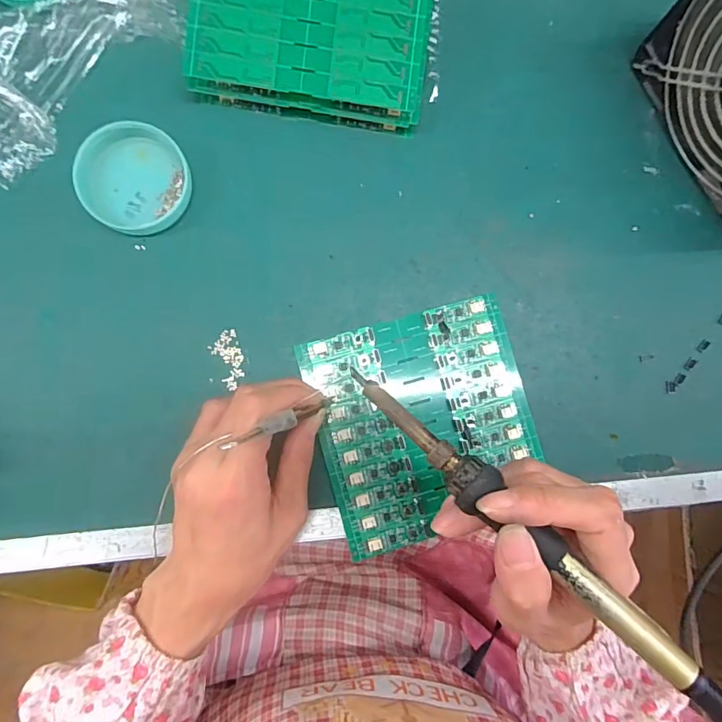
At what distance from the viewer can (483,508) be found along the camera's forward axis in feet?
0.620

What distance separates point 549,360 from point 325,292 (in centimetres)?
15.5

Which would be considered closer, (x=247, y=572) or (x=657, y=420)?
(x=247, y=572)

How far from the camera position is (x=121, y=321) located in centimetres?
30.8

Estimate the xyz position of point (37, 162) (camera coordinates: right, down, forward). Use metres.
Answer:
(-0.197, -0.120, 0.306)

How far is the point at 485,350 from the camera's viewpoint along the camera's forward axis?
1.010 feet

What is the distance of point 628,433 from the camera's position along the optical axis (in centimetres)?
31.4

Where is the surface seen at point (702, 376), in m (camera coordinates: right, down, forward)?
(0.231, 0.011, 0.316)

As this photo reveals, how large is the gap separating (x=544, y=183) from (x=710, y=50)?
0.107m

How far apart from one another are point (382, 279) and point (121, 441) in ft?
0.638

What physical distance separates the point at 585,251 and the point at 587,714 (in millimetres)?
276

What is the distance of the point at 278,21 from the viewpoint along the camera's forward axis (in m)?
0.291

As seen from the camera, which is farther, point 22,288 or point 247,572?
point 22,288

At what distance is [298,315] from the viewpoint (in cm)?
31.0

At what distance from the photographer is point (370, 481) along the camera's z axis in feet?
0.982

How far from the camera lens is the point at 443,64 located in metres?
0.324

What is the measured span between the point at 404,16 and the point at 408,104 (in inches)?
1.89

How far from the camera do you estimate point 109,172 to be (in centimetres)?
30.7

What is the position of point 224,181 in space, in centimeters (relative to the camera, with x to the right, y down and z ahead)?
(-8.6, -11.4, 31.4)

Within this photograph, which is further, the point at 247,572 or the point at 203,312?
the point at 203,312

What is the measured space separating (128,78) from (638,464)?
0.414 m
